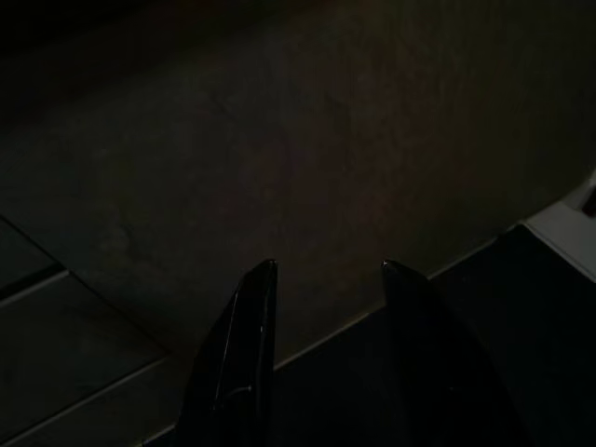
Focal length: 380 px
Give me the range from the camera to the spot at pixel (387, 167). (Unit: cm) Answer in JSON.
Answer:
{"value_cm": 48.8}
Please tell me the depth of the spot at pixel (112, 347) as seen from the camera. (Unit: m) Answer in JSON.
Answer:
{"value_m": 0.471}
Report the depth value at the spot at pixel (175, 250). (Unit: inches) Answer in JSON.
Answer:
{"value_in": 16.1}
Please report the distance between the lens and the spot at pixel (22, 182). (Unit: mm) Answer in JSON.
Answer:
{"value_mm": 288}
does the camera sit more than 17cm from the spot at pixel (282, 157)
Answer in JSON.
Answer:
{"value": true}
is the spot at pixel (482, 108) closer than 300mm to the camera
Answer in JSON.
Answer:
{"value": false}
